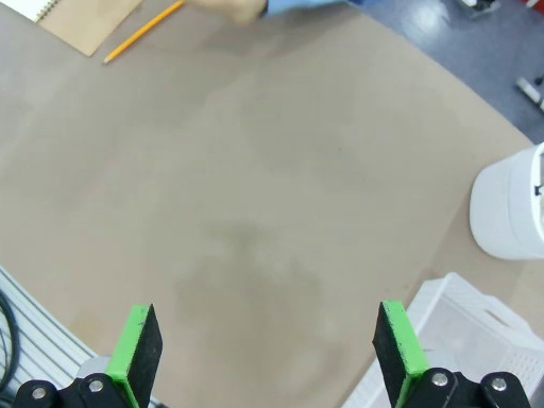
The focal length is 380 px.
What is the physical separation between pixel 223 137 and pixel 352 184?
0.17 m

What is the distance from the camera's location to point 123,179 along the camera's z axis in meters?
0.46

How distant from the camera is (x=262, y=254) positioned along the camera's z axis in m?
0.46

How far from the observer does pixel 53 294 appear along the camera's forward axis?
1.424 ft

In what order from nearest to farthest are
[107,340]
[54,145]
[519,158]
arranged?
1. [519,158]
2. [107,340]
3. [54,145]

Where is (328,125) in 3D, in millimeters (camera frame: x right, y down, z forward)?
(73, -100, 485)

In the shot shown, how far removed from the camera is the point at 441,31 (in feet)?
5.00

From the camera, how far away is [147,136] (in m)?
0.47

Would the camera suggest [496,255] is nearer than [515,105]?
Yes

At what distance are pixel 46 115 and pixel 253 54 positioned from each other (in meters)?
0.30

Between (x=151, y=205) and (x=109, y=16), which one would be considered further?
(x=109, y=16)

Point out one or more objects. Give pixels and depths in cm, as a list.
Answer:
- white bin (503, 218): 39.6 cm

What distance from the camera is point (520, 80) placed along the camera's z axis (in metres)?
1.48

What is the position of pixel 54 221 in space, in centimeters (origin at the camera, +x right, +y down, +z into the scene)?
(-28.2, 2.3, 44.7)

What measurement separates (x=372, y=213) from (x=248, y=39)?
0.29 m

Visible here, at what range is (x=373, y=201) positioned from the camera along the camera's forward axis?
474 mm

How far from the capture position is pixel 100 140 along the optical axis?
466 mm

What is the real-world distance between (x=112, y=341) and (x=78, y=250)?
0.12m
